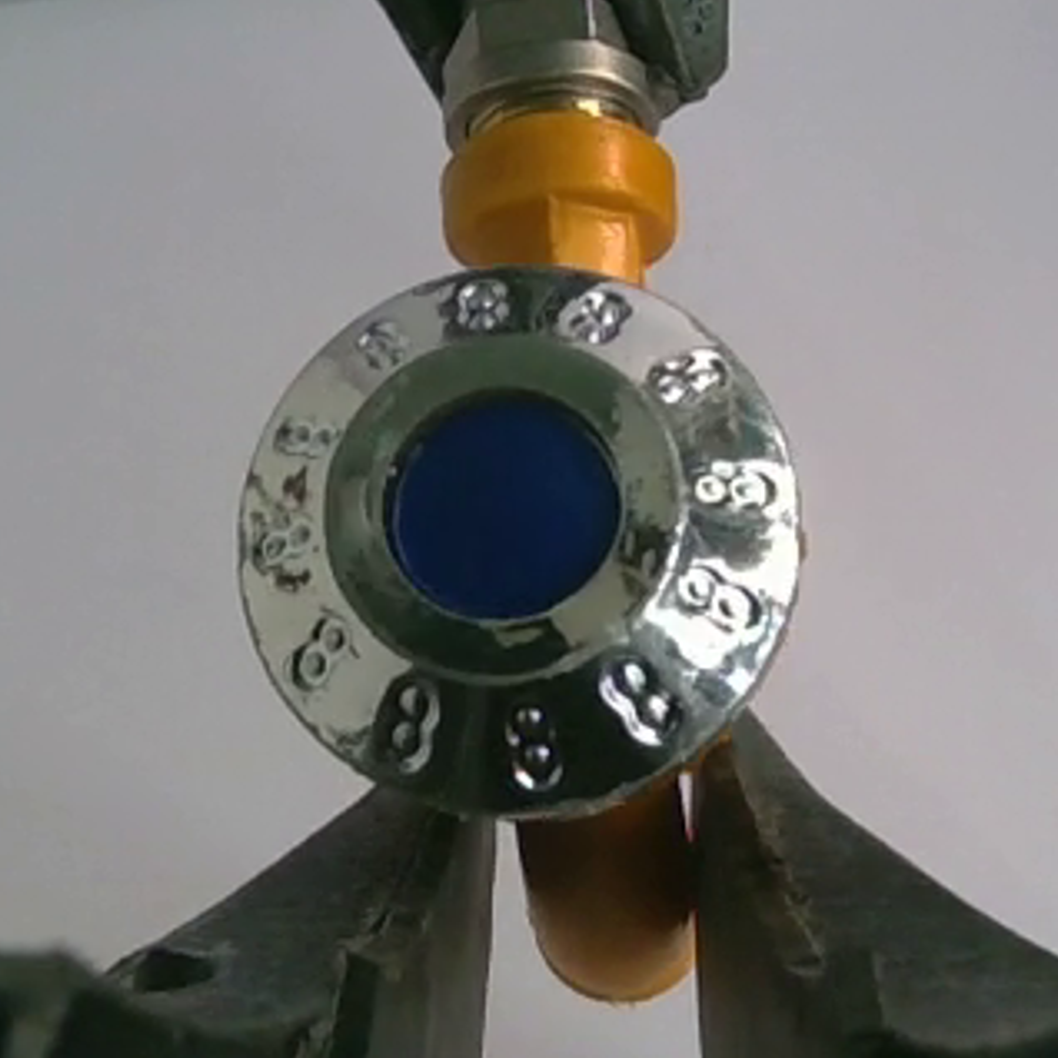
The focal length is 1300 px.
Prompt: Looking at the picture, what's the actual width of the round knob at (x=520, y=520)? Round it.
Response: 0.04 m

